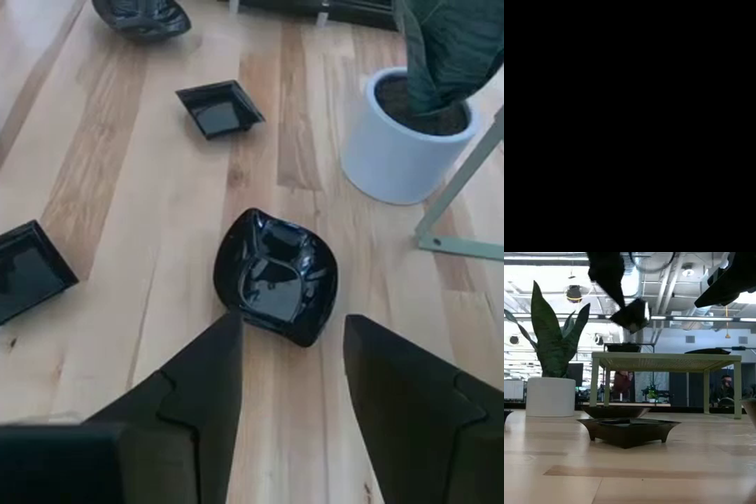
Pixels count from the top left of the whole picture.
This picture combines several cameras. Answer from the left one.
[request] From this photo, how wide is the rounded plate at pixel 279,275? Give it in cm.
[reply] 8.5 cm wide.
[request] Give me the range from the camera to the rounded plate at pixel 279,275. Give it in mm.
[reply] Its depth is about 316 mm.
